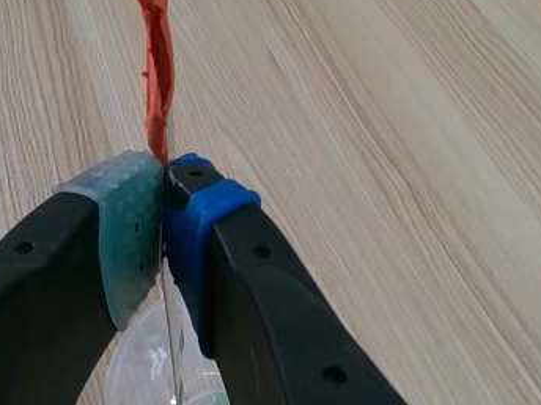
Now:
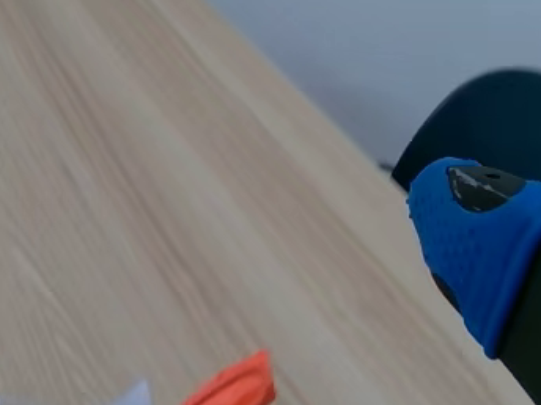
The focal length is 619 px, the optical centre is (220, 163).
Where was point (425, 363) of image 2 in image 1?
out of view
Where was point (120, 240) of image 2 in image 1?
[328, 135]
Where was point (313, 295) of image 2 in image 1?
[538, 208]
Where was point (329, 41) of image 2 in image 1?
out of view
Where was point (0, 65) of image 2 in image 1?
out of view
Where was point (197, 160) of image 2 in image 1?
[410, 52]
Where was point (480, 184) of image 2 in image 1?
on the gripper
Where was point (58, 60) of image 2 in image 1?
out of view
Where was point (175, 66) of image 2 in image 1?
out of view
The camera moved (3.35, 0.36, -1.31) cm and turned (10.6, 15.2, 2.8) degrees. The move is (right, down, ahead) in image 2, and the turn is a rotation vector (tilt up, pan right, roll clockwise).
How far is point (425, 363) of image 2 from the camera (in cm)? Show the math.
Same point in image 1: out of view, so can't triangulate
Depth by eye ≈ 42.0 cm
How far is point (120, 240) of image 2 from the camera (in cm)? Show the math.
Same point in image 1: (328, 135)
Lens distortion: small
Corrected for the turn = (328, 135) rotated by (-10.6, -15.2, -2.8) degrees = (164, 249)
Disparity in x = 164 - 120 = 44 px
Pixels from centre = 164 - 220 = -56 px
Depth = (focal length · move right - pixels from centre · move ahead) / disparity = (619 · 3.35 - (-56) · (-1.31)) / 44 = (2073.65 - 73.36) / 44 = 2000.29 / 44 = 45.5 cm
